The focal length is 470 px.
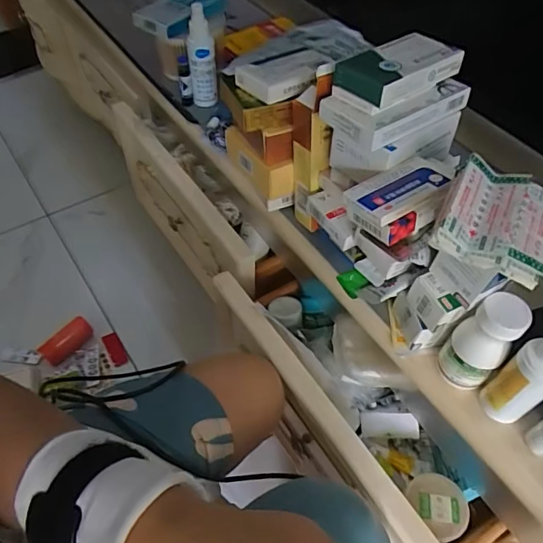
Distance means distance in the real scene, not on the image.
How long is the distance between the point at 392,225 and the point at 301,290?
0.27m

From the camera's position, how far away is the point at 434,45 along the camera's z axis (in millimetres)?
461

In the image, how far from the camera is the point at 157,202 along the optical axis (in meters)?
0.87

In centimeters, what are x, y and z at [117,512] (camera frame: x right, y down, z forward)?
(-7.7, 12.0, 22.7)

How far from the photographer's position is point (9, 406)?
0.981 feet

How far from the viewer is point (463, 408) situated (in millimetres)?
471

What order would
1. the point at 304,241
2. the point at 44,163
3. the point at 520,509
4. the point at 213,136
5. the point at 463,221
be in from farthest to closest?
the point at 44,163 > the point at 213,136 > the point at 304,241 > the point at 520,509 > the point at 463,221

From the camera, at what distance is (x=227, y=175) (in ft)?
2.30

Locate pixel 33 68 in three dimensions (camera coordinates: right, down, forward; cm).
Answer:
(-79.5, -67.5, 159.0)

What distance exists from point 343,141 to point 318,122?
4.6 cm

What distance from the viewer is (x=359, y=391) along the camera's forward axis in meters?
0.54

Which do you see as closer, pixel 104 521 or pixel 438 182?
pixel 104 521

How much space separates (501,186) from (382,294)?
14.0 centimetres

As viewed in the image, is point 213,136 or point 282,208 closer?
point 282,208

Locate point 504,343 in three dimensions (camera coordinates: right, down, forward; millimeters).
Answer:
(200, 62, 408)

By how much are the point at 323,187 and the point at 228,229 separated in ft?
0.52

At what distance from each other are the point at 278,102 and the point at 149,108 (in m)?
0.38

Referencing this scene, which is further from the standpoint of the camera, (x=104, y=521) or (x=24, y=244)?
(x=24, y=244)

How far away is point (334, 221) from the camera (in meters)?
0.51

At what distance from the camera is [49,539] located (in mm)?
240

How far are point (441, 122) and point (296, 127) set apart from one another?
150 mm

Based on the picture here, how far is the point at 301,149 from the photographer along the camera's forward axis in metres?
0.54

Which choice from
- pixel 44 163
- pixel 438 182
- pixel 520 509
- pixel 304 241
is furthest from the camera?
pixel 44 163
